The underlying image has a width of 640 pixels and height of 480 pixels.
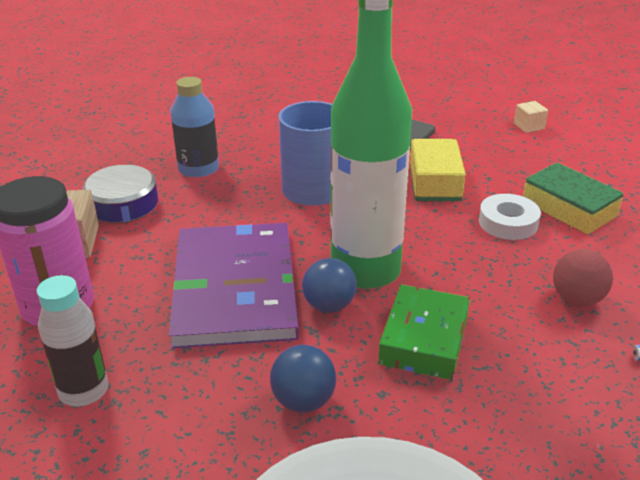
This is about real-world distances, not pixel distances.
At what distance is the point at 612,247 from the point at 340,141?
1.153 ft

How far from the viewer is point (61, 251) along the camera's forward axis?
2.297ft

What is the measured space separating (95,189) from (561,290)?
529 millimetres

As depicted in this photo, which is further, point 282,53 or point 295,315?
point 282,53

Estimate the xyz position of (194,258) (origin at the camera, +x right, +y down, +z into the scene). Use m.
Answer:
(-0.133, 0.020, 0.807)

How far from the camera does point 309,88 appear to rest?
3.922 ft

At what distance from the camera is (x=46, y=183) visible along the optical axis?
705 mm

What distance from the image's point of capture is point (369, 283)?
30.96 inches

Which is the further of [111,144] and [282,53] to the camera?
[282,53]

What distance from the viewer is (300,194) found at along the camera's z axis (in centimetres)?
91.4

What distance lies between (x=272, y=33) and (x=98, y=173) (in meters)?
0.59

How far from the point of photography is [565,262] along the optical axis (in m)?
0.75

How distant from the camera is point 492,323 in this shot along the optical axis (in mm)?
745

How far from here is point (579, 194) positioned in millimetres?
874

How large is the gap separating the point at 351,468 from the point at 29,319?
0.35 metres

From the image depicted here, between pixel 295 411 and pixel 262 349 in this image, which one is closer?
pixel 295 411

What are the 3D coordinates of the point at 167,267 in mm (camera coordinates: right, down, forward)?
(-165, 30, 822)
